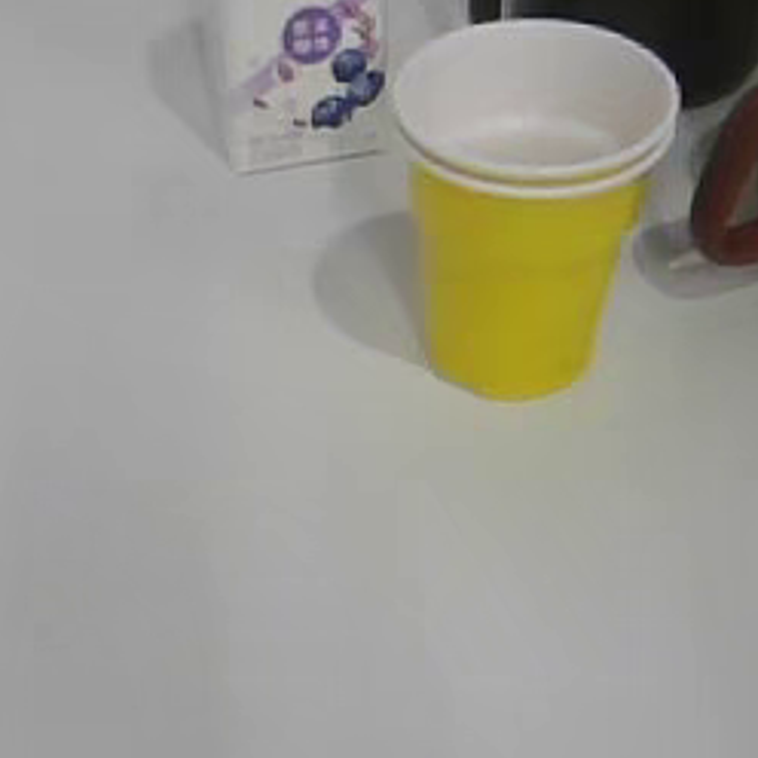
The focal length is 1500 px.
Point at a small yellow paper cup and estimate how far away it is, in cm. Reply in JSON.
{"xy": [533, 212], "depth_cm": 37.7}
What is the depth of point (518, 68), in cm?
41.6
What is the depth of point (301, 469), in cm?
41.5
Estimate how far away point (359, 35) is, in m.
0.487
